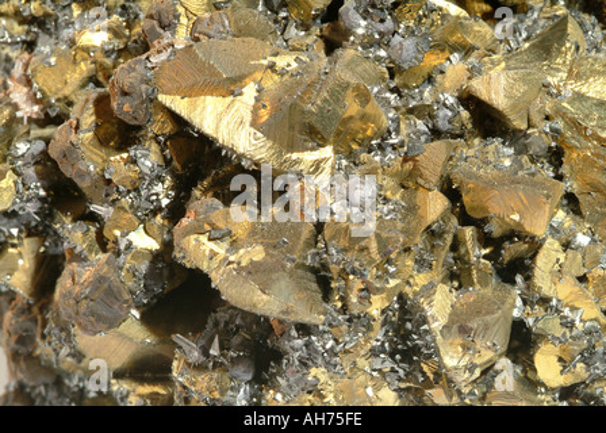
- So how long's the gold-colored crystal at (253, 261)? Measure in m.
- around 0.014 m
